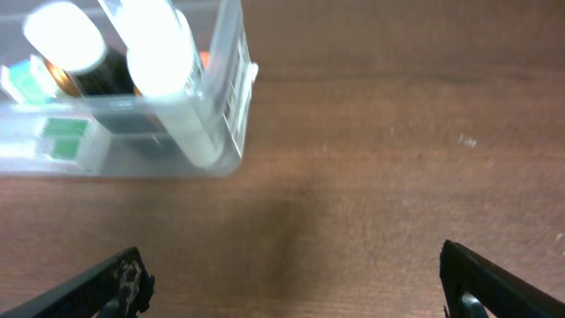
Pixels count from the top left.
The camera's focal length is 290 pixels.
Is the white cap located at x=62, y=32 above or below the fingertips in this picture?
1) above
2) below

1) above

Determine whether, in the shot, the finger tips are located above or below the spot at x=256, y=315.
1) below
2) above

2) above

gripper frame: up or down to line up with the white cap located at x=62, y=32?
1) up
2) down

1) up

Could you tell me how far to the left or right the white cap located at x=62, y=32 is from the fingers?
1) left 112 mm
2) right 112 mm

1) left 112 mm

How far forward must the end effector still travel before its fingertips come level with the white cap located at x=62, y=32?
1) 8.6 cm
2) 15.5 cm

1) 8.6 cm

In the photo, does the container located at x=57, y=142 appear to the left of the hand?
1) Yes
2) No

1) Yes

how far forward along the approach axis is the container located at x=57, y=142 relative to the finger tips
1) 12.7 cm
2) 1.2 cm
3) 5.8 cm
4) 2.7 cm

1) 12.7 cm

